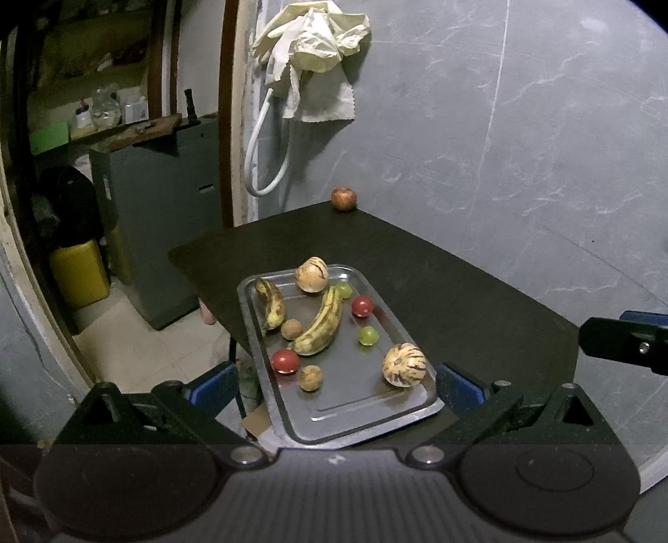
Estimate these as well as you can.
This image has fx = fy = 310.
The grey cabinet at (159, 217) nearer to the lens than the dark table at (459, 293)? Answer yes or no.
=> No.
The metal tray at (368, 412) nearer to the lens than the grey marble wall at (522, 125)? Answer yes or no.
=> Yes.
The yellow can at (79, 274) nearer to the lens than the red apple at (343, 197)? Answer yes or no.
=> No.
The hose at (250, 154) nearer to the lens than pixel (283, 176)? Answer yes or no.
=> Yes.
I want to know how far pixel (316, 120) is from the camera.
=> Its depth is about 0.707 m.
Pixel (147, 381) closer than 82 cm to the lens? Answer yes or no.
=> No.
